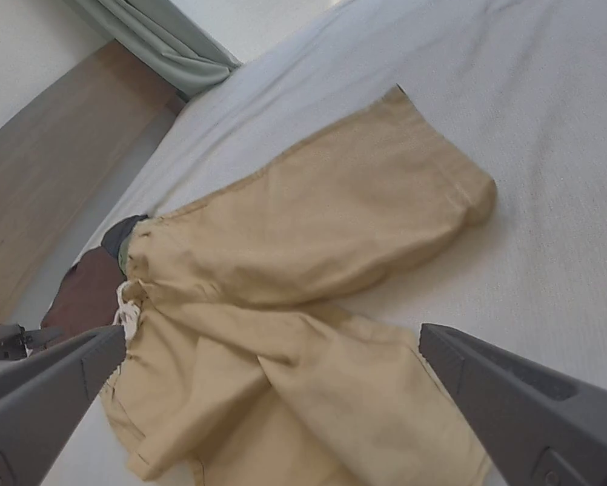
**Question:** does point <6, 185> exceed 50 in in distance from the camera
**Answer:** nope

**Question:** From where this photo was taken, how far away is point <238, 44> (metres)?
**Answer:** About 1.123 m from the camera.

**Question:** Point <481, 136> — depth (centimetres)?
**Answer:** 23.7 cm, roughly.

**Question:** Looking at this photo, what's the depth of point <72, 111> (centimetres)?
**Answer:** It's about 89.5 cm away.

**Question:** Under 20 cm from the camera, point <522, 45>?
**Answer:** nope

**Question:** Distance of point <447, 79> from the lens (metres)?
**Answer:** About 0.302 m from the camera.

